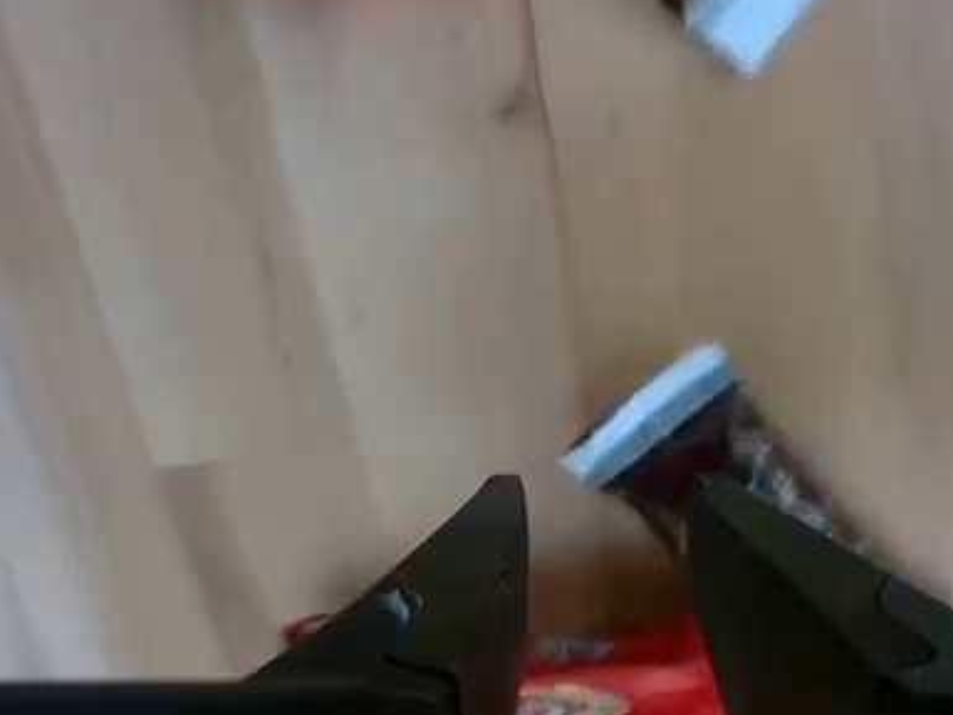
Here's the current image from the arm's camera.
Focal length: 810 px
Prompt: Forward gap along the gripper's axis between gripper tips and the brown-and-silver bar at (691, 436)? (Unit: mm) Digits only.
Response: 15

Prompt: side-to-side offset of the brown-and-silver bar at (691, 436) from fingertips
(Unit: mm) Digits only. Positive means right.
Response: +11

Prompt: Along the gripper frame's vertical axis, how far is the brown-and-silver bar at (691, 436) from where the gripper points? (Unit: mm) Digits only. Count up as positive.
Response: +5

